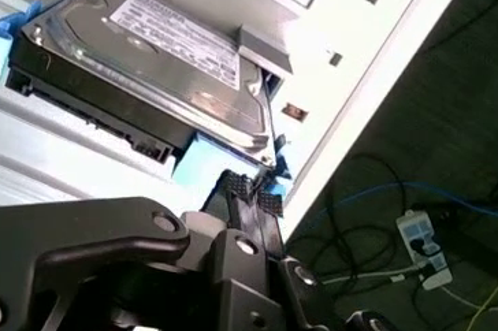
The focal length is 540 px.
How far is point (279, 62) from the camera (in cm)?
29.2
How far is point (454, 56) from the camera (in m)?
1.071
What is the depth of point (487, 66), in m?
1.076
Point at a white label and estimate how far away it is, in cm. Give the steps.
Pixel: (170, 37)
Edge pixels: (122, 3), (236, 68)
Apparent size = sqrt((236 - 122)^2 + (68 - 3)^2) = 131 px
True size ≈ 6.0 cm
Depth = focal length * true size / apparent size = 540 * 6.0 / 131 = 24.7 cm
